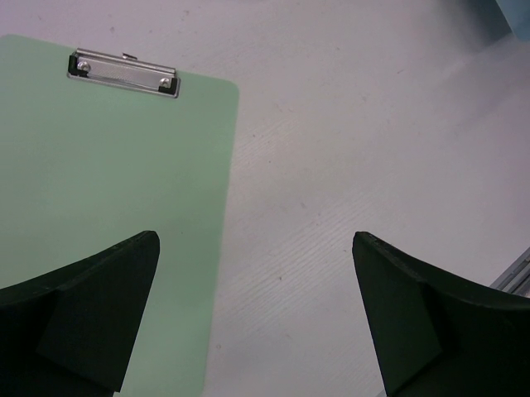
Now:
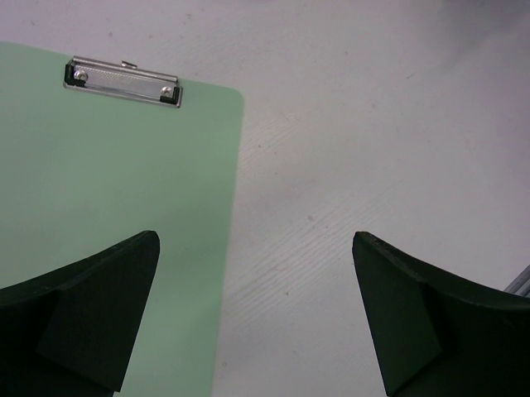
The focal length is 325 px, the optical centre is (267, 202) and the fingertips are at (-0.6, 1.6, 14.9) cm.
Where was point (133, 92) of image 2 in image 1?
[133, 83]
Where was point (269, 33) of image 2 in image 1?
[263, 29]
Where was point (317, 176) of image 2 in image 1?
[310, 165]
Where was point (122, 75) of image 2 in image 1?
[122, 67]
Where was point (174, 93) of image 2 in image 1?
[172, 84]
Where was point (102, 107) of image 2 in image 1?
[103, 97]
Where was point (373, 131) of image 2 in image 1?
[364, 124]
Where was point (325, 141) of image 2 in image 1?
[318, 132]
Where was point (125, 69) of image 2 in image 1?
[126, 61]
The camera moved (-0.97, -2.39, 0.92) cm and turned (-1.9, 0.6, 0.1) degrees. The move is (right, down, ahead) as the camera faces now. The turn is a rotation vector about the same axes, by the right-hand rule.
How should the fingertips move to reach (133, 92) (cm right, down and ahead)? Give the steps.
Same point in image 1: (133, 83)
Lens distortion: small
With the camera's turn undone = (133, 83) rotated by (1.9, -0.6, -0.1) degrees = (127, 70)
Disparity in y = 70 - 92 = -22 px
Pixels from centre = 70 - 202 = -132 px
Depth = (focal length × move down - pixels from centre × move ahead) / disparity = (325 × (-2.39) - (-132) × 0.92) / (-22) = (-776.75 - (-121.44)) / (-22) = -655.31 / (-22) = 29.8 cm
Right of the camera ≈ -12.4 cm
Down from the camera ≈ -10.2 cm
Offset = (right, down, depth) - fingertips = (-12.4, -10.2, 29.8) - (-0.6, 1.6, 14.9) = (-11.8, -11.8, 14.9) cm
Is that point where the fingertips would close? no
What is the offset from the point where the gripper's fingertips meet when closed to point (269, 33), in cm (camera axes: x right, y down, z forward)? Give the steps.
Same point in image 1: (263, 29)
Lens distortion: small
With the camera's turn undone = (263, 29) rotated by (1.9, -0.6, -0.1) degrees = (259, 15)
Disparity in y = 15 - 33 = -18 px
Pixels from centre = 15 - 202 = -187 px
Depth = (focal length × move down - pixels from centre × move ahead) / disparity = (325 × (-2.39) - (-187) × 0.92) / (-18) = (-776.75 - (-172.04)) / (-18) = -604.71 / (-18) = 33.6 cm
Right of the camera ≈ 0.2 cm
Down from the camera ≈ -17.7 cm
Offset = (right, down, depth) - fingertips = (0.2, -17.7, 33.6) - (-0.6, 1.6, 14.9) = (0.8, -19.3, 18.7) cm
Is that point where the fingertips would close? no
